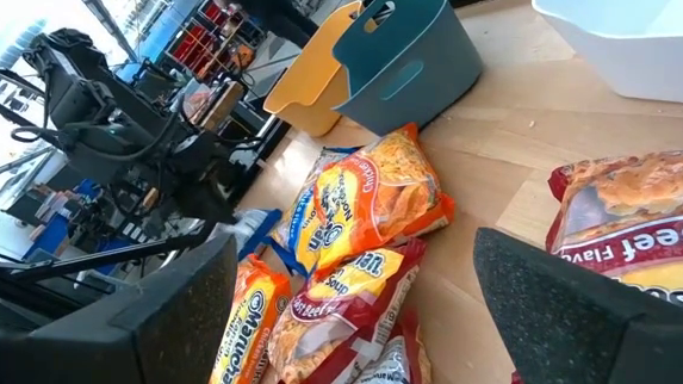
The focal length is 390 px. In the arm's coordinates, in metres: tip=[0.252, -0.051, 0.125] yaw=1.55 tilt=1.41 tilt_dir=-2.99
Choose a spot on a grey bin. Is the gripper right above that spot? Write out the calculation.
Grey bin: pixel (411, 62)
Going straight down, the gripper lands: below the picture
Gap right in the picture ≈ 0.027 m
Gap up in the picture ≈ 0.261 m
Picture right, in the arm's axes = (cos(yaw), sin(yaw)) = (cos(1.55), sin(1.55)) = (0.021, 1.000)
Picture up, in the arm's axes = (-sin(yaw), cos(yaw)) = (-1.000, 0.021)
Move = gap right × picture right + gap up × picture up = 0.027 × (0.021, 1.000) + 0.261 × (-1.000, 0.021) = (-0.260, 0.032) m
Target = tip + move = (0.252, -0.051) + (-0.260, 0.032) = (-0.008, -0.019) m
Length of the move = √((-0.260)² + 0.032²) = 0.262 m
Lined up (within 0.02 m)? 0.262 ≥ 0.02, so no
